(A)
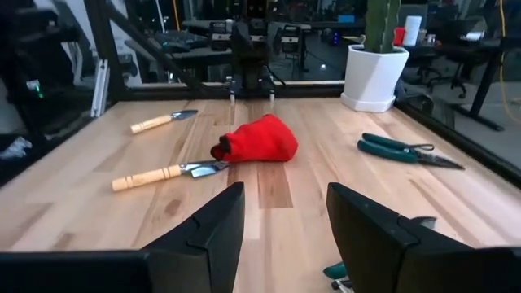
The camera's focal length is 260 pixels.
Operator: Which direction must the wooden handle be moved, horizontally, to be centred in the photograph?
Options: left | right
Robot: right
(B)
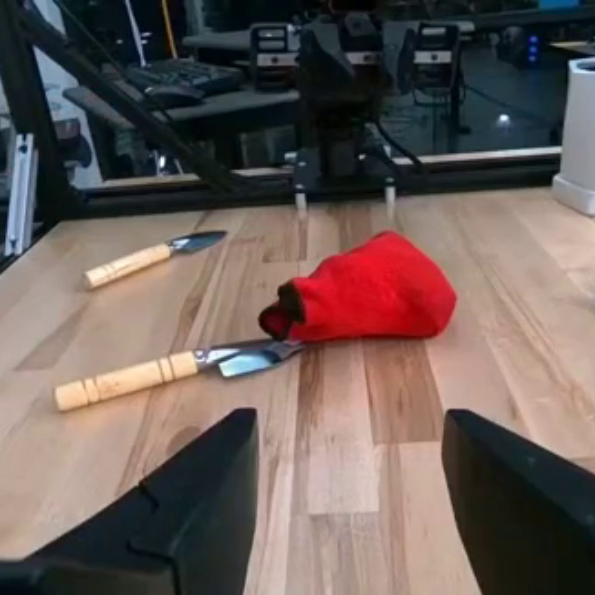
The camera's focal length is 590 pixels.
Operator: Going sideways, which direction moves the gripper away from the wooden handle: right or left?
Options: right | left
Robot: right
